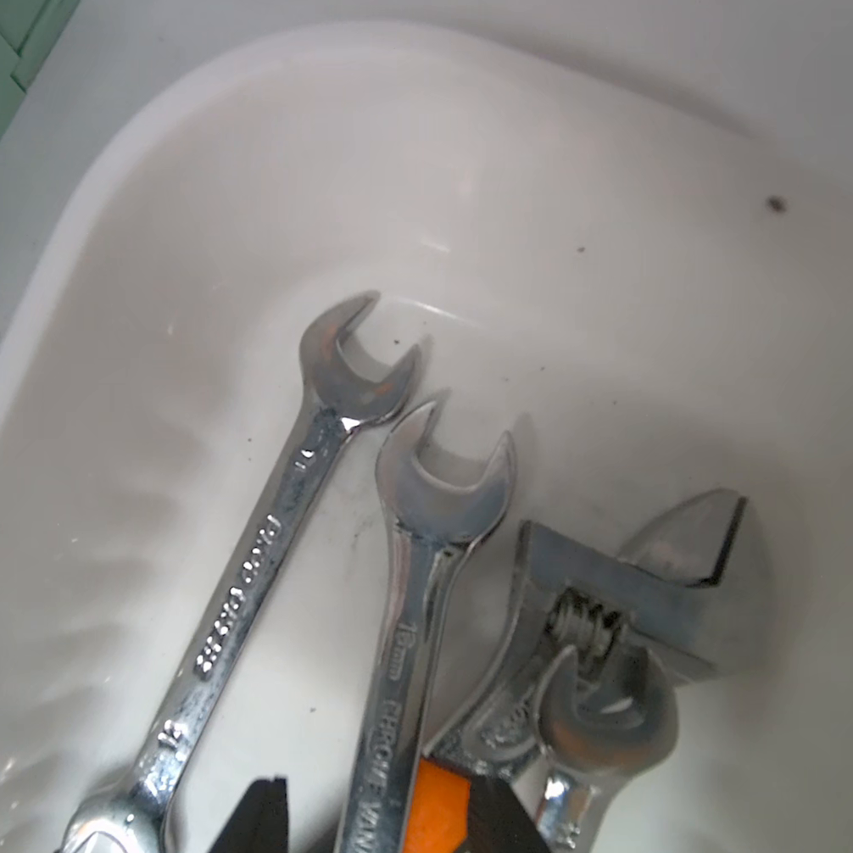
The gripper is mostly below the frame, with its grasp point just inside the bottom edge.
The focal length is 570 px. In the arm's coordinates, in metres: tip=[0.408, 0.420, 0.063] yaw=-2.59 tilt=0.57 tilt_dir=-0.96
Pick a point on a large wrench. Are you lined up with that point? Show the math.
Large wrench: pixel (349, 404)
Where the gripper would land: (375, 739)
Offset right in the picture ≈ -0.006 m
Offset up in the picture ≈ 0.074 m
Picture right, in the arm's axes = (cos(yaw), sin(yaw)) = (cos(-2.59), sin(-2.59)) = (-0.852, -0.524)
Picture up, in the arm's axes = (-sin(yaw), cos(yaw)) = (0.524, -0.852)
Move = offset right × picture right + offset up × picture up = -0.006 × (-0.852, -0.524) + 0.074 × (0.524, -0.852) = (0.044, -0.060) m
Goal = tip + move = (0.408, 0.420) + (0.044, -0.060) = (0.452, 0.360) m
Distance to move = √(0.044² + (-0.060)²) = 0.074 m
Lined up (within 0.02 m)? 0.074 ≥ 0.02, so no
